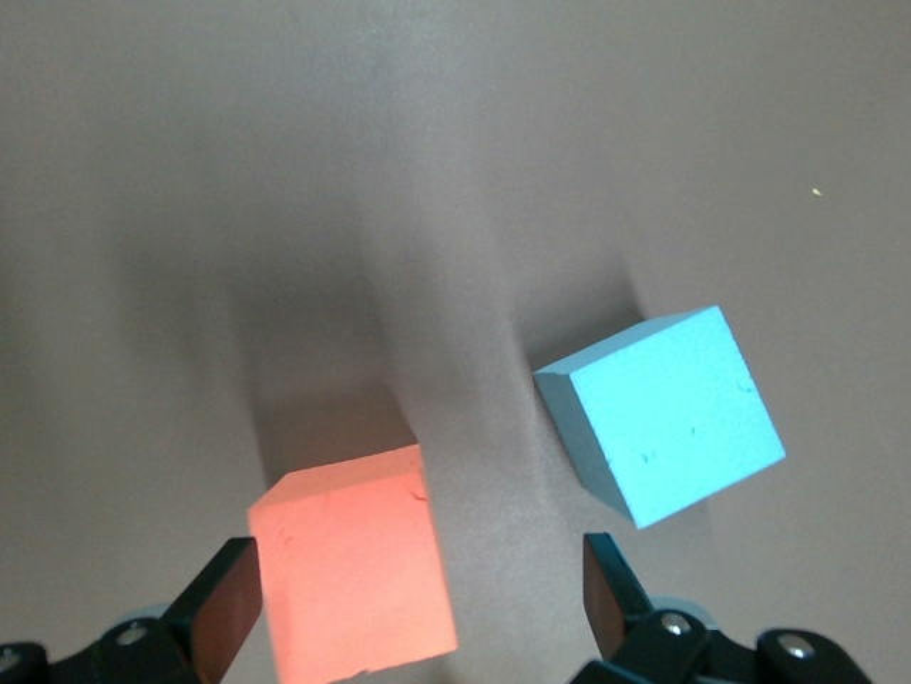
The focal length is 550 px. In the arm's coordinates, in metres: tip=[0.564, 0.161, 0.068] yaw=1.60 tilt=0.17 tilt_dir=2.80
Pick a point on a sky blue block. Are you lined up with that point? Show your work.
Sky blue block: at (662, 413)
Where the gripper would land: (422, 532)
Error right in the picture ≈ 0.082 m
Error up in the picture ≈ 0.036 m
Picture right, in the arm's axes = (cos(yaw), sin(yaw)) = (cos(1.60), sin(1.60)) = (-0.029, 1.000)
Picture up, in the arm's axes = (-sin(yaw), cos(yaw)) = (-1.000, -0.029)
Move = error right * picture right + error up * picture up = 0.082 * (-0.029, 1.000) + 0.036 * (-1.000, -0.029) = (-0.038, 0.081) m
Target = tip + move = (0.564, 0.161) + (-0.038, 0.081) = (0.526, 0.242) m
Distance to move = sqrt((-0.038)^2 + 0.081^2) = 0.089 m
Lined up (within 0.02 m)? 0.089 >= 0.02, so no
